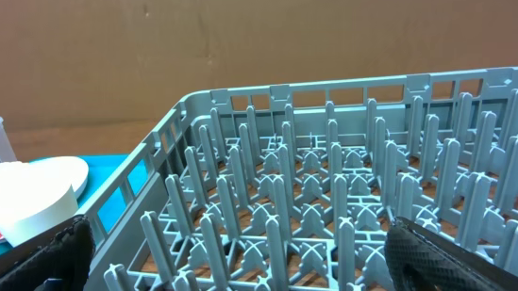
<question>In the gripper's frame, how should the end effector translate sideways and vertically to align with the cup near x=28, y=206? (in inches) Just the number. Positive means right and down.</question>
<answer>-8.2, 5.1</answer>
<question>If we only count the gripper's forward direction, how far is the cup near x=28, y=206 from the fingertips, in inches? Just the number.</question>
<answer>6.4</answer>
